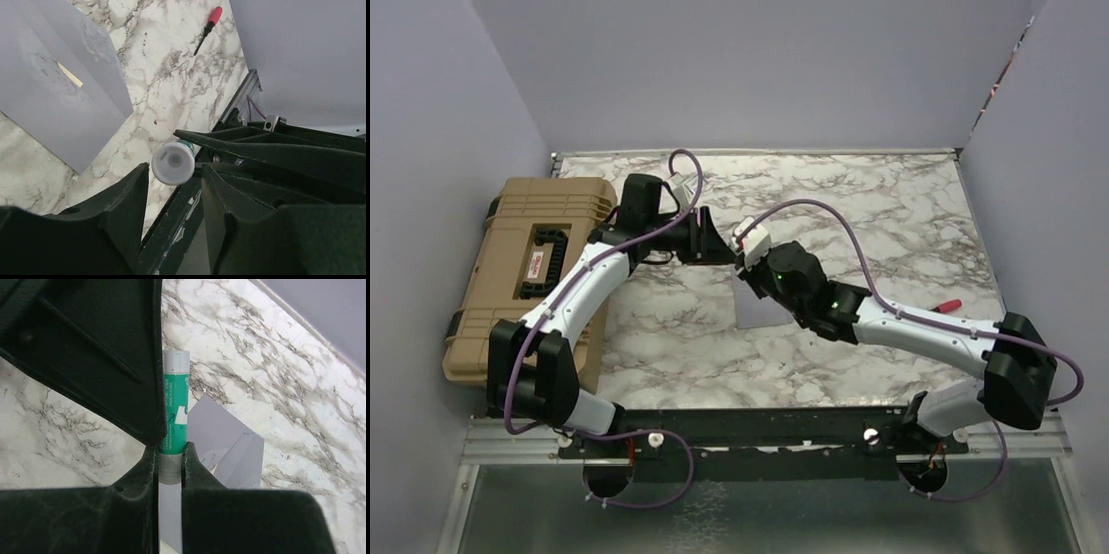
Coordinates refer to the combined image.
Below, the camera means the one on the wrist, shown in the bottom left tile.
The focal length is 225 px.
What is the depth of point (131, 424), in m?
0.11
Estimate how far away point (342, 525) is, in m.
0.37
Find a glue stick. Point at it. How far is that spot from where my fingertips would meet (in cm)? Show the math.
Where the fingertips would meet: pixel (175, 447), depth ≈ 14.9 cm
Glue stick: pixel (173, 410), depth ≈ 12.8 cm
Ahead = object depth - fingertip depth = 12.8 - 14.9 = -2.1 cm
Right of the fingertips ≈ -0.1 cm
Down from the fingertips ≈ -2.3 cm
Total distance = √(ahead² + right² + down²) = √((-2.1)² + (-0.1)² + (-2.3)²) = 3.1 cm
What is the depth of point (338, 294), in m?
0.46
